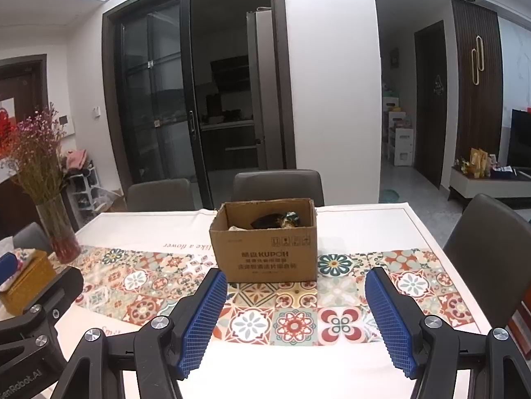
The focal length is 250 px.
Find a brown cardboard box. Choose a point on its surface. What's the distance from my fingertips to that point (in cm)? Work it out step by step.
Where the fingertips would meet: at (297, 274), depth ~ 12.9 cm
Brown cardboard box: at (254, 255), depth ~ 53.6 cm
Forward = object depth - fingertip depth = 53.6 - 12.9 = 40.7 cm
Right of the fingertips ~ -9.1 cm
Down from the fingertips ~ 7.5 cm
Distance = sqrt(forward**2 + right**2 + down**2) = sqrt(40.7**2 + (-9.1)**2 + 7.5**2) = 42.4 cm
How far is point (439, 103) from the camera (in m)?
2.578
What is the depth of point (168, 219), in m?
0.913
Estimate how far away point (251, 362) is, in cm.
38.0
